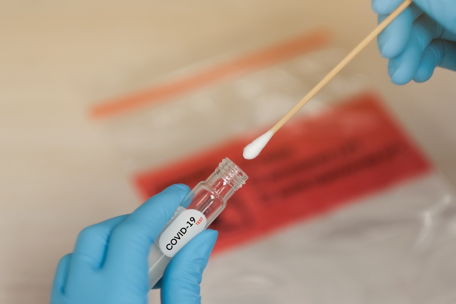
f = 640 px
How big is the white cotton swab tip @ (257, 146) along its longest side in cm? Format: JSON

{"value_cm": 1.7}

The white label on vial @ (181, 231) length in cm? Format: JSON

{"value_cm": 2.4}

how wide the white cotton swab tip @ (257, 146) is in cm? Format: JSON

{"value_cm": 0.6}

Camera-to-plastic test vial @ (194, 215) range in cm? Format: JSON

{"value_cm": 28.2}

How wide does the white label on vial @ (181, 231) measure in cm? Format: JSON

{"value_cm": 1.1}

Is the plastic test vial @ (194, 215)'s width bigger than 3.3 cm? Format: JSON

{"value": false}

